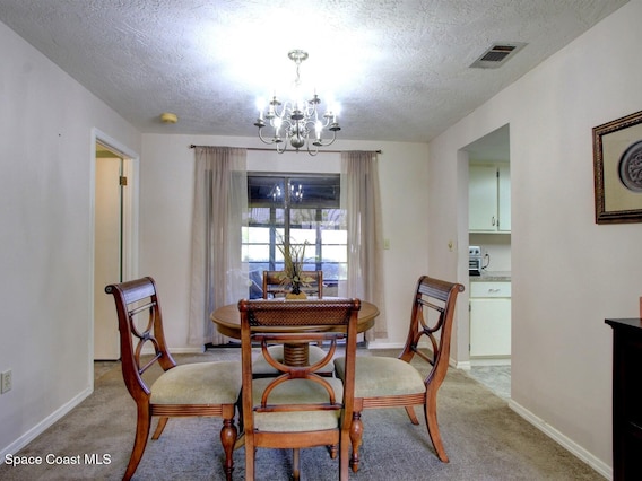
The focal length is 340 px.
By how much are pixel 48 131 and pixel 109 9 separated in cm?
98

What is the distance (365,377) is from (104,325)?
297 centimetres

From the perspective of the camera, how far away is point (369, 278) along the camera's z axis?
3866 mm

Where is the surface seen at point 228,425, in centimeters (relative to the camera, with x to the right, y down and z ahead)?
(-43, 86, 158)

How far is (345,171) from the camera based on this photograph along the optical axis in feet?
12.9

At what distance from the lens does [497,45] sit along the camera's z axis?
206cm

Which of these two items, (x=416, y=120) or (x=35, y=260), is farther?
(x=416, y=120)

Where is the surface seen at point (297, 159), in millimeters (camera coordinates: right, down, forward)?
(-272, -939, 3955)

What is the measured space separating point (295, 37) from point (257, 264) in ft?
8.35

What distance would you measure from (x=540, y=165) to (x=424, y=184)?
6.00 ft

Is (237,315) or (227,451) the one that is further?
(237,315)

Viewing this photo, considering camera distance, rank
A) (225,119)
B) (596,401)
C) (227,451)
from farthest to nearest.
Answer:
(225,119)
(596,401)
(227,451)

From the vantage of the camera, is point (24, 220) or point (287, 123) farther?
point (287, 123)

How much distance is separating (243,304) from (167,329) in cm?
296

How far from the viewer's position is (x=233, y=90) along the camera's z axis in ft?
8.79

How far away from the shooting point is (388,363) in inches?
75.9

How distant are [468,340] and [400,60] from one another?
8.67 feet

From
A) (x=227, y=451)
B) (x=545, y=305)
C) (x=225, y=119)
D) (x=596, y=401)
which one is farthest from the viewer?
(x=225, y=119)

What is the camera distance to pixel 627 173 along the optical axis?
1.67 m

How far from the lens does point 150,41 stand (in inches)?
79.9

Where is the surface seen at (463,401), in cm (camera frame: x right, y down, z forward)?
(109, 123, 261)

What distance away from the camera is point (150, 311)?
2.01 m

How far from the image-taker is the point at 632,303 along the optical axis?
1661 millimetres
